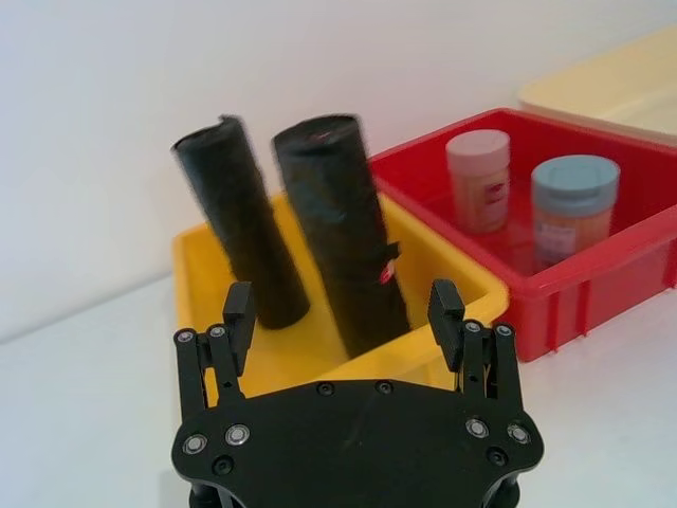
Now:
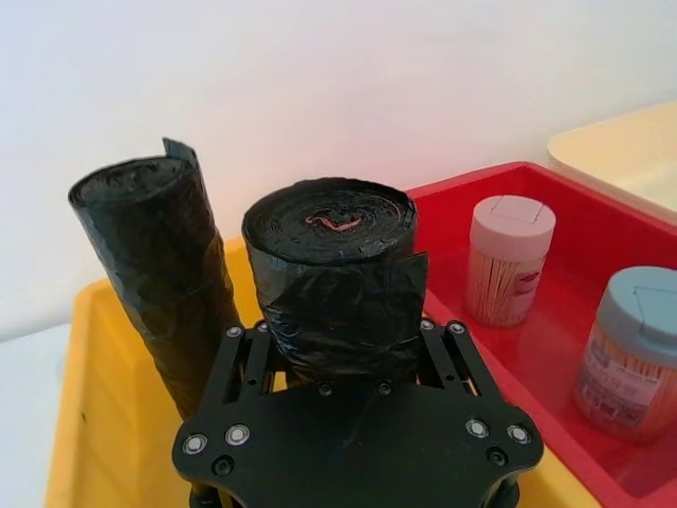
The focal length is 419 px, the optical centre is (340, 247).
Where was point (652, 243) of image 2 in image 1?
[592, 148]
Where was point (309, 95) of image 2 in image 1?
[319, 83]
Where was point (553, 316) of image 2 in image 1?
[528, 221]
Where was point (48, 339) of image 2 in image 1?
[154, 288]
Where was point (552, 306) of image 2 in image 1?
[528, 214]
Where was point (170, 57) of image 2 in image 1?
[216, 70]
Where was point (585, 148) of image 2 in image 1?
[557, 90]
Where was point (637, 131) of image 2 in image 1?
[606, 69]
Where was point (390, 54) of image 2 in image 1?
[378, 41]
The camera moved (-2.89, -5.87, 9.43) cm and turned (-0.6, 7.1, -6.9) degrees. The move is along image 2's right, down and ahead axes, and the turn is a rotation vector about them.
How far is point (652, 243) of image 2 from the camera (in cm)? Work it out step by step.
In image 1: (592, 148)
Lens distortion: small
Without the rotation = (592, 148) rotated by (0.6, -7.1, 6.9) degrees = (536, 176)
Parallax in x = 536 - 652 = -116 px
Pixels from centre = 536 - 340 = 196 px
Depth = (focal length × move right - pixels from centre × move ahead) / parallax = (419 × (-2.89) - 196 × 9.43) / (-116) = (-1210.91 - 1848.28) / (-116) = -3059.19 / (-116) = 26.4 cm
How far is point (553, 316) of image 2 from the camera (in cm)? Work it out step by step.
In image 1: (528, 221)
Lens distortion: small
Without the rotation = (528, 221) rotated by (0.6, -7.1, 6.9) degrees = (471, 237)
Parallax in x = 471 - 553 = -82 px
Pixels from centre = 471 - 340 = 131 px
Depth = (focal length × move right - pixels from centre × move ahead) / parallax = (419 × (-2.89) - 131 × 9.43) / (-82) = (-1210.91 - 1235.33) / (-82) = -2446.24 / (-82) = 29.8 cm
